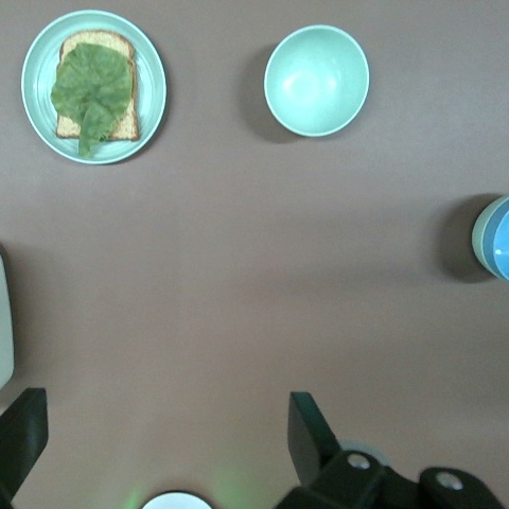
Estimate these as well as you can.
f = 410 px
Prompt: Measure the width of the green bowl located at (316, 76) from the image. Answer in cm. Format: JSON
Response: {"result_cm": 13.5}

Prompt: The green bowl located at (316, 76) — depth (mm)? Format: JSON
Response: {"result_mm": 567}

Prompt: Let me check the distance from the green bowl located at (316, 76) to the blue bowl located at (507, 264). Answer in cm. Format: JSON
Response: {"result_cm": 37.8}

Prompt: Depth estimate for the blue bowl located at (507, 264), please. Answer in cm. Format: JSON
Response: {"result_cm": 57.7}

